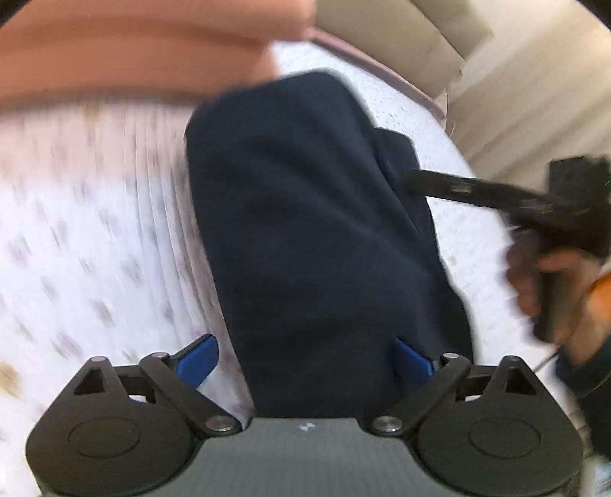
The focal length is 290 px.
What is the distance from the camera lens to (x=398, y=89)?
90.4 centimetres

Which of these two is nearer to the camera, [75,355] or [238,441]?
[238,441]

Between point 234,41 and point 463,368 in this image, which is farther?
point 234,41

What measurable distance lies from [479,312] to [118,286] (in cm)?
53.2

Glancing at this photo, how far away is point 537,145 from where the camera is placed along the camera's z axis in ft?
3.54

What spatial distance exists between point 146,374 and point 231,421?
3.7cm

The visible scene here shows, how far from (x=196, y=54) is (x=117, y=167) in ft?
0.42

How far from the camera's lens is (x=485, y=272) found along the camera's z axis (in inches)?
22.10

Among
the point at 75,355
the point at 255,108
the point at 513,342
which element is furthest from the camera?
the point at 513,342

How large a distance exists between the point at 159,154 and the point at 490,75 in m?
1.97

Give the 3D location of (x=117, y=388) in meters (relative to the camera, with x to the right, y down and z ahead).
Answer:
(-0.057, 0.035, 0.067)

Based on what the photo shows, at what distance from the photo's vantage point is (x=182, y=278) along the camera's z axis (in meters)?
0.18

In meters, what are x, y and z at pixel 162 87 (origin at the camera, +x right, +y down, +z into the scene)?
(-0.141, -0.180, 0.207)

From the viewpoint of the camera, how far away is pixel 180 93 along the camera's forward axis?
0.23 m

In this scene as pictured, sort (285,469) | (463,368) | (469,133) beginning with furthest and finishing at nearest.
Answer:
(469,133) > (463,368) > (285,469)

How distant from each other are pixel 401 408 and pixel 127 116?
29.9 centimetres

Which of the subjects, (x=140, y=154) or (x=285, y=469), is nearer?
(x=285, y=469)

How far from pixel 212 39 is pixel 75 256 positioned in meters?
0.22

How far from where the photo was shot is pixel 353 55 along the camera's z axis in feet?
2.27

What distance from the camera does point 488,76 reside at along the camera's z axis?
120.0 centimetres

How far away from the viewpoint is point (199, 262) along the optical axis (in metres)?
0.20

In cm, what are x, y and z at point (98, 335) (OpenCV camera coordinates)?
(-12.5, 3.7, 13.4)

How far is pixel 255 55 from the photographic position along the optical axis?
0.23 m
